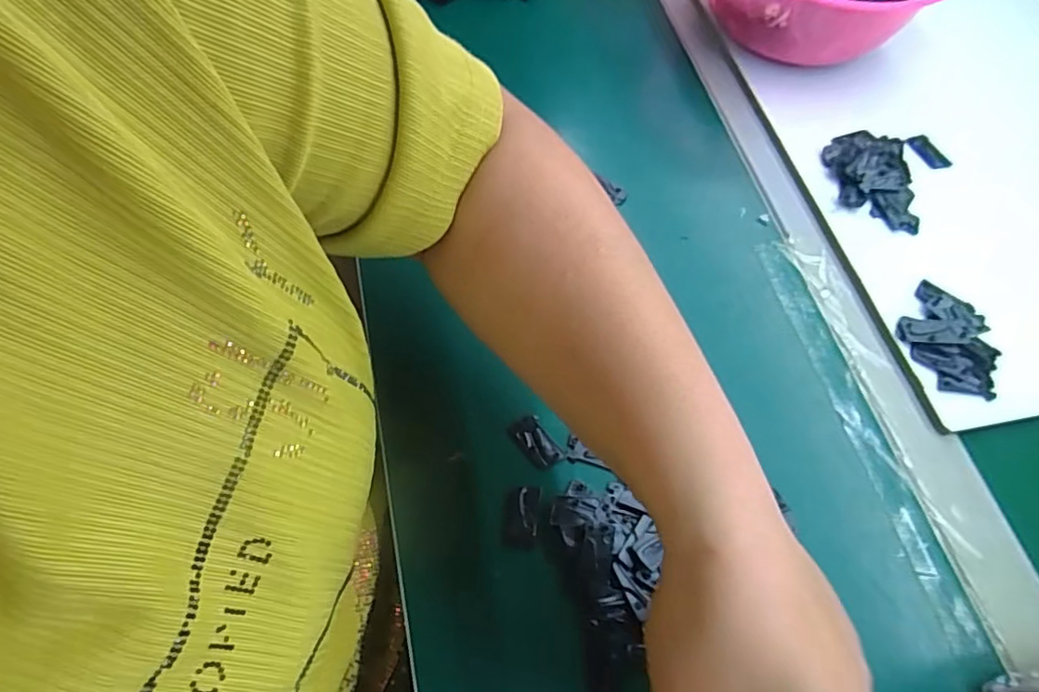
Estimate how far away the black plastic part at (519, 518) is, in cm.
33.2
